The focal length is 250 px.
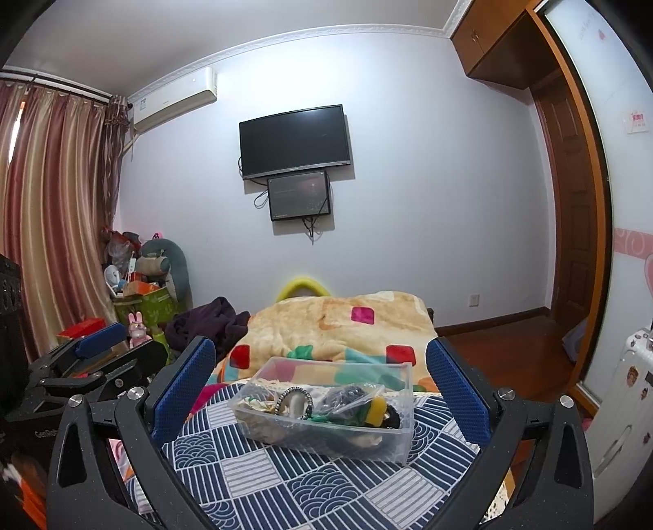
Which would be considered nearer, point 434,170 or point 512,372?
point 512,372

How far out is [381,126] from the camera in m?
1.473

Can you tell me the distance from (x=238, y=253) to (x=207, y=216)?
37.3 centimetres

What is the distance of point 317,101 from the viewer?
1470 millimetres

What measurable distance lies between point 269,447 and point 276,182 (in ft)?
4.953

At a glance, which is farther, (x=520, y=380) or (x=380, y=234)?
(x=380, y=234)

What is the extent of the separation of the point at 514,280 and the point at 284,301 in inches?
71.30

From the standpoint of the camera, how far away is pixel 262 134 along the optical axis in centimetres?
148.9

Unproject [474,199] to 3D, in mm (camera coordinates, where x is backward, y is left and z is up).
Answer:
(-1509, -1102, 513)

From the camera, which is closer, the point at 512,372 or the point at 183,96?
the point at 512,372

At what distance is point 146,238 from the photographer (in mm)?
1772

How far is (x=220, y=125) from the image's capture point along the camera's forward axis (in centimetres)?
155.5

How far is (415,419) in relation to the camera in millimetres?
329

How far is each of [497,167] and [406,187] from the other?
0.798 meters

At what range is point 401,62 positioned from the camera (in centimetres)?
133.8

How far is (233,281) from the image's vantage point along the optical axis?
5.838 feet

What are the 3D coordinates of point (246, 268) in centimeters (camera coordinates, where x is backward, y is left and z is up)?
(-175.3, 52.6, 2.0)

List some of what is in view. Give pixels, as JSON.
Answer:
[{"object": "white suitcase", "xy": [624, 391]}]
